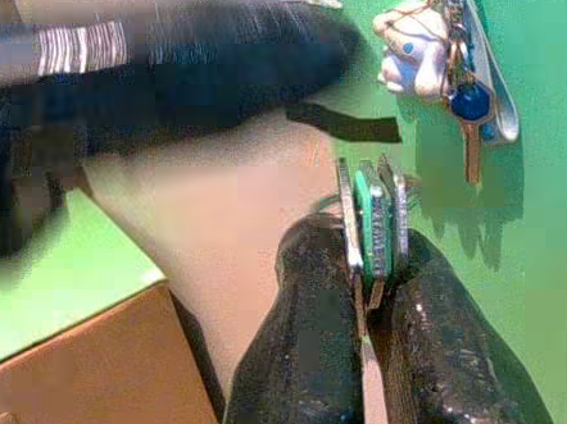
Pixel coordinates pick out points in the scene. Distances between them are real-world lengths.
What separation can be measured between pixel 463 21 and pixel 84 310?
2.015 feet

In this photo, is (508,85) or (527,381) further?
(508,85)

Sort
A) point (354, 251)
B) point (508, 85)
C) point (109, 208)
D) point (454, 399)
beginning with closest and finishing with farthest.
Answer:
point (454, 399) → point (354, 251) → point (508, 85) → point (109, 208)

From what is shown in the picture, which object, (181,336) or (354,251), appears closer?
(354,251)

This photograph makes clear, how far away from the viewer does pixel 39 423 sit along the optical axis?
2.184 ft

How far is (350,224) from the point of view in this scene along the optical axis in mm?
80

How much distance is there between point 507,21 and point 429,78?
0.034m

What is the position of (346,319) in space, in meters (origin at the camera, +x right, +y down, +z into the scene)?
(0.008, 0.014, 0.069)

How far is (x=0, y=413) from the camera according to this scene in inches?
25.12

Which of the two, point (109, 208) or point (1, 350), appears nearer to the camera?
point (1, 350)

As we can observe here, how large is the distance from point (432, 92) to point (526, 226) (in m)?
0.070

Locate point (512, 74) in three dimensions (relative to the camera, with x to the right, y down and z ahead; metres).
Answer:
(0.087, -0.052, 0.193)

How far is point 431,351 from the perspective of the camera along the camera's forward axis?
6.4 centimetres

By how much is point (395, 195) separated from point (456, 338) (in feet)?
0.080

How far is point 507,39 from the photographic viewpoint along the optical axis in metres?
0.189

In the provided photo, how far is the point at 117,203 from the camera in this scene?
85.2cm

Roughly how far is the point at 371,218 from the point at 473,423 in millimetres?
33

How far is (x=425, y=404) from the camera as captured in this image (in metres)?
0.060

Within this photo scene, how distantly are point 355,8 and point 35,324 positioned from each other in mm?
595

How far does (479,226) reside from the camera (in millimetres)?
234

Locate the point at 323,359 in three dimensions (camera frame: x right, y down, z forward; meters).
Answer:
(0.005, 0.018, 0.062)

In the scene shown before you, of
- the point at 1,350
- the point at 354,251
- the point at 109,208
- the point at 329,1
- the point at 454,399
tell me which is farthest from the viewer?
the point at 109,208

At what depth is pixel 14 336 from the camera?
0.657 metres
